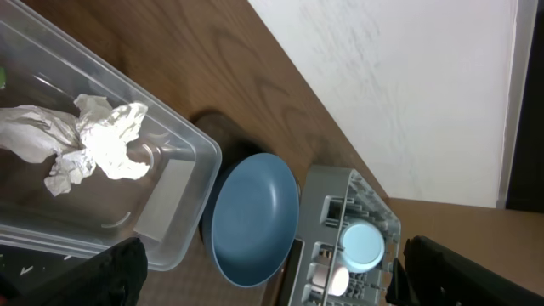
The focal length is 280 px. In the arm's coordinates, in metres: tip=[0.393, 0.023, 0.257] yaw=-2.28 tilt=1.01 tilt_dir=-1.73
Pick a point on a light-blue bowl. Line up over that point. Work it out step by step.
Light-blue bowl: pixel (250, 219)
Going straight down, the gripper lands at: (43, 188)
Offset right in the image ≈ 0.281 m
Offset up in the image ≈ -0.079 m
Image right, in the arm's axes = (cos(yaw), sin(yaw)) = (cos(-2.28), sin(-2.28)) = (-0.651, -0.759)
Image up, in the arm's axes = (-sin(yaw), cos(yaw)) = (0.759, -0.651)
Move = offset right × image right + offset up × image up = 0.281 × (-0.651, -0.759) + (-0.079) × (0.759, -0.651) = (-0.243, -0.162) m
Goal = tip + move = (0.393, 0.023) + (-0.243, -0.162) = (0.150, -0.139) m
Length of the move = √((-0.243)² + (-0.162)²) = 0.292 m
Lined up before moving (within 0.02 m)? 0.292 ≥ 0.02, so no
